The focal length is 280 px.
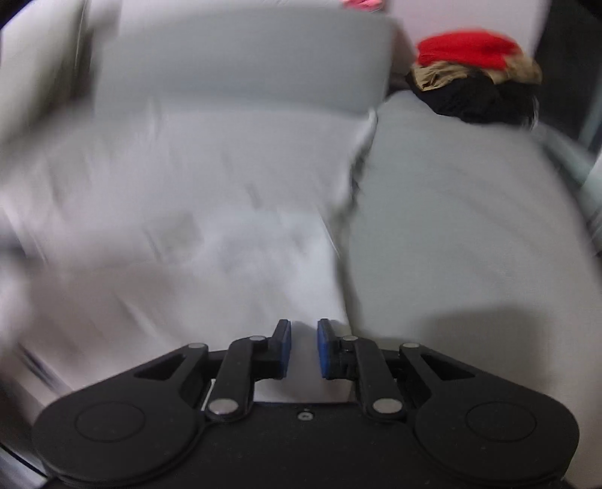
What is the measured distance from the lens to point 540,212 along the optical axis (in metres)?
0.20

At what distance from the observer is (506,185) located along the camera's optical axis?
221mm

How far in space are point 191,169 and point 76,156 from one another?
25.8cm

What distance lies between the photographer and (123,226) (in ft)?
0.78

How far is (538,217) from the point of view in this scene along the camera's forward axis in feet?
0.63

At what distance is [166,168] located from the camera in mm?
311

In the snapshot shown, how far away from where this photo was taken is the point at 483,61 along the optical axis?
266 mm

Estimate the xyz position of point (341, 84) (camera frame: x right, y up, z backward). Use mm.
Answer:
(60, 311, -422)

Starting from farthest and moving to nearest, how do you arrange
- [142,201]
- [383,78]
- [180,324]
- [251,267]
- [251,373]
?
[383,78] → [142,201] → [251,267] → [180,324] → [251,373]

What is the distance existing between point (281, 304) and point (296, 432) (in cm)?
14.5

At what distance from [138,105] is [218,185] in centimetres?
41.4

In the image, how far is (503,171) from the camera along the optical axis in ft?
0.77

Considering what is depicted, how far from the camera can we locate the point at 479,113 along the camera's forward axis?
28.4cm

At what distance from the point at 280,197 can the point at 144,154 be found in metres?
0.23

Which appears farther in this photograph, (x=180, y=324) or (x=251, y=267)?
(x=251, y=267)

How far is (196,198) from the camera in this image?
27.6 centimetres

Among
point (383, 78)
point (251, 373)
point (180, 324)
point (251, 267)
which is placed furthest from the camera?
point (383, 78)

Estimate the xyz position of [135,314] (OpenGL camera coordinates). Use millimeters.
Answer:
(-123, -38, -172)

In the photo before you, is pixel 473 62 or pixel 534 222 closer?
pixel 534 222

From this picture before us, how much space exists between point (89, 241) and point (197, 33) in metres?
0.49

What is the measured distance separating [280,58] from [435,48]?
10.74 inches

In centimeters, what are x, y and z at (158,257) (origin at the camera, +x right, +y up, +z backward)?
(-12.6, 0.3, -21.4)

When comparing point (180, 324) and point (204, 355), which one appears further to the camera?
point (180, 324)
